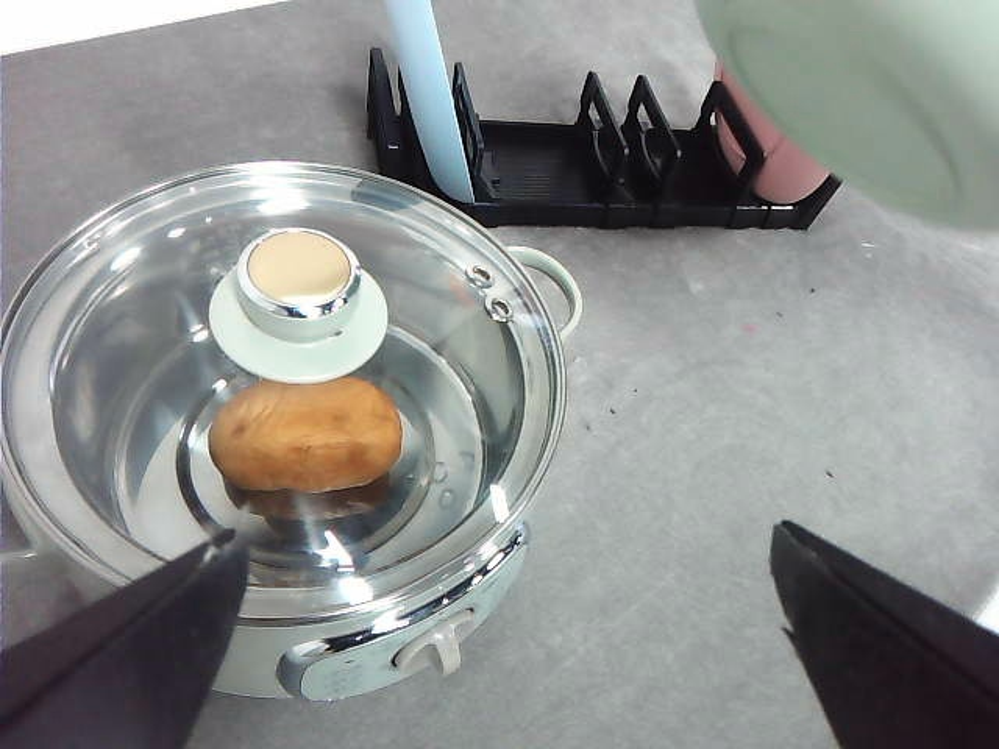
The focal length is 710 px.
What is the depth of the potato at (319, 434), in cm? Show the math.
Physical size ≈ 9.2 cm
Edges: (209, 439), (401, 431)
Size in the image = √((401 − 209)² + (439 − 431)²) = 192 px
Depth = focal length × physical size / size in the image = 710 × 9.2 / 192 = 34.0 cm
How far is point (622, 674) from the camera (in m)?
0.410
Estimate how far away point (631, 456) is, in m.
0.495
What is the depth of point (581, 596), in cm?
43.1
